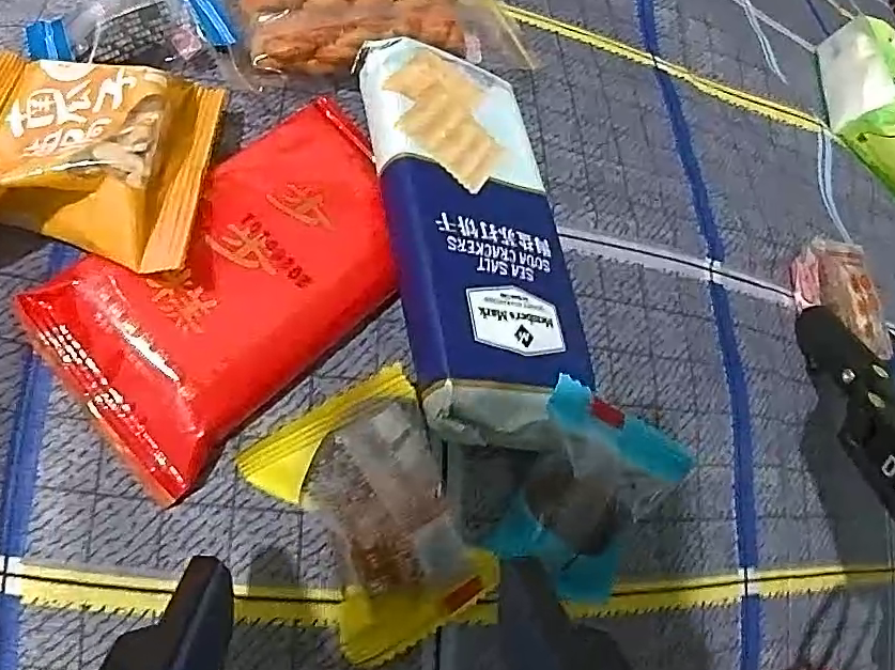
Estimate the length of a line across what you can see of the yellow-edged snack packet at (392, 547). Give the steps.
Actual size: about 5.8 cm
Opposite edges: (315, 409), (438, 627)
Size in pixels = sqrt((438 - 315)^2 + (627 - 409)^2) = 250 px
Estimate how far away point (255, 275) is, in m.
0.152
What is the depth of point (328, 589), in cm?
14.9
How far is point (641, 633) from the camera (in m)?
0.166
